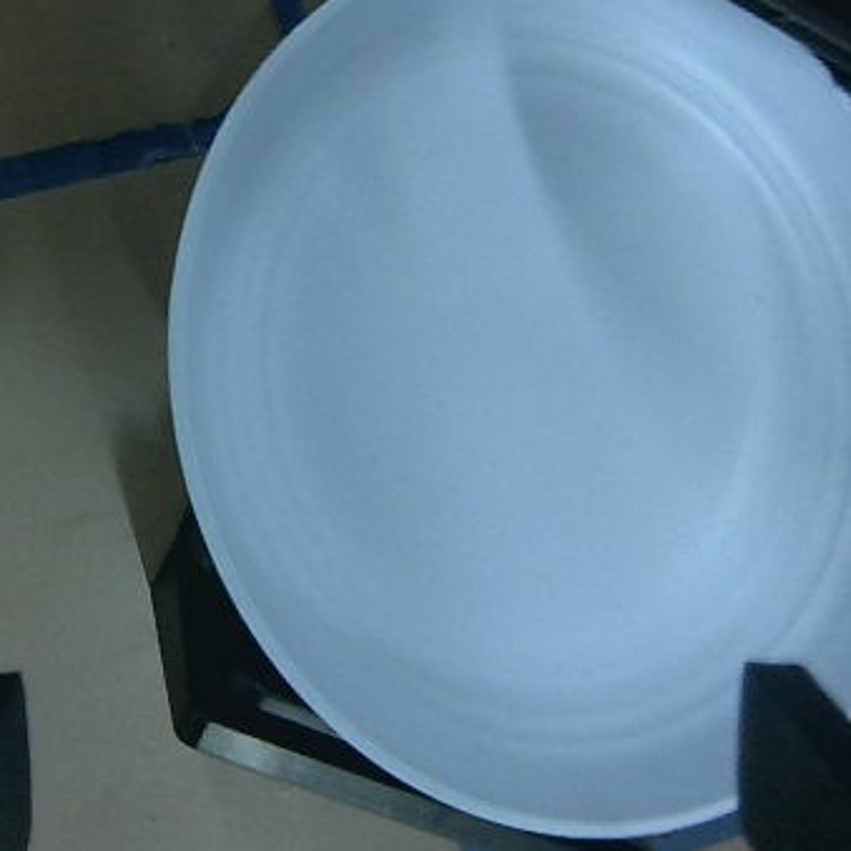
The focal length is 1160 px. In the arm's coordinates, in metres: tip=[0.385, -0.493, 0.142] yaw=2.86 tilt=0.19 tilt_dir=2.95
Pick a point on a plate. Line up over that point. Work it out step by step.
Plate: pixel (568, 370)
Spot straight below the gripper: (263, 504)
Error right in the image ≈ 0.085 m
Error up in the image ≈ 0.020 m
Image right, in the arm's axes = (cos(yaw), sin(yaw)) = (cos(2.86), sin(2.86)) = (-0.961, 0.278)
Image up, in the arm's axes = (-sin(yaw), cos(yaw)) = (-0.278, -0.961)
Move = error right × image right + error up × image up = 0.085 × (-0.961, 0.278) + 0.020 × (-0.278, -0.961) = (-0.087, 0.004) m
Goal = tip + move = (0.385, -0.493) + (-0.087, 0.004) = (0.298, -0.489) m
Distance to move = √((-0.087)² + 0.004²) = 0.087 m
Already lined up (within 0.02 m)? 0.087 ≥ 0.02, so no
